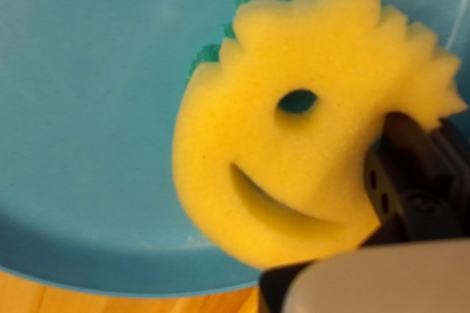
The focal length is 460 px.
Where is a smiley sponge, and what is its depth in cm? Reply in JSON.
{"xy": [323, 61], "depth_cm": 13.8}
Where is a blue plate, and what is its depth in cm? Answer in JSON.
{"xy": [15, 32], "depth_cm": 16.1}
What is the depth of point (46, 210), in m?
0.201
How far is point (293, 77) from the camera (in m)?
0.141
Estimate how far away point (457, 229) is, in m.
0.103
